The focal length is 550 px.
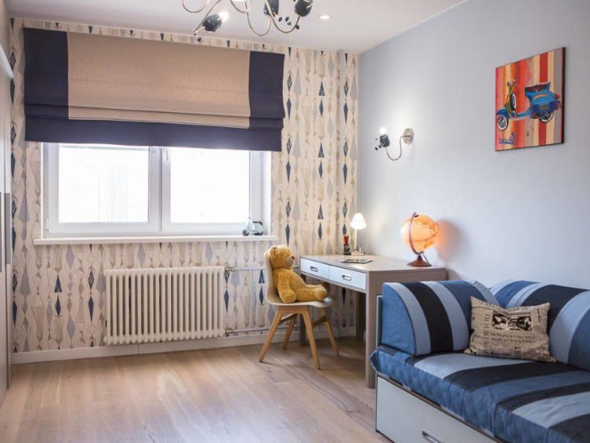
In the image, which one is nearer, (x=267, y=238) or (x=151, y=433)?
(x=151, y=433)

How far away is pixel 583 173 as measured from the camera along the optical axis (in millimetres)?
2738

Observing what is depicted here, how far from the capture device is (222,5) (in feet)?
11.8

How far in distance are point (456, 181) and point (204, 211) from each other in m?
2.01

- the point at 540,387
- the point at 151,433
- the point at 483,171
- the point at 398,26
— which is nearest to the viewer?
the point at 540,387

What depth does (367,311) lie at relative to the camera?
3.49 meters

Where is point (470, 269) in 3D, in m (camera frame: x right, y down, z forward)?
(1.11, 0.30, 3.48)

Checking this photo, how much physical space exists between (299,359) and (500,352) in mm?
1828

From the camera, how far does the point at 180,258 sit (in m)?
4.30

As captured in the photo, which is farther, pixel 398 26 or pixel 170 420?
pixel 398 26

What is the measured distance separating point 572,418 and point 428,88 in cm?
258

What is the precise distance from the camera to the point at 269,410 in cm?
309

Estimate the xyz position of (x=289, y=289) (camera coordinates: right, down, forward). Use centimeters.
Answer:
(-4, 49, 395)

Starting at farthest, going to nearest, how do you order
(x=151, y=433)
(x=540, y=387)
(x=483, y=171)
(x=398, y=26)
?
(x=398, y=26), (x=483, y=171), (x=151, y=433), (x=540, y=387)

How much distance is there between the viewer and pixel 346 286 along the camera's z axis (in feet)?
12.4

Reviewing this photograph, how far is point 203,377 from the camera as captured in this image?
3651mm

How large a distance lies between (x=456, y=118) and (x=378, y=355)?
5.58 feet

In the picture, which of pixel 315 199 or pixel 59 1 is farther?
pixel 315 199

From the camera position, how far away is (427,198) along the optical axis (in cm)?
391

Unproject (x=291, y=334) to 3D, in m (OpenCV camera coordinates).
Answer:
(-0.03, 0.94, 4.62)

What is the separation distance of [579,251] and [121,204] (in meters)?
3.15

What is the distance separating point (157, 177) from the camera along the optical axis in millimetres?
4315

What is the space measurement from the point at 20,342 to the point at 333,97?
10.1 ft
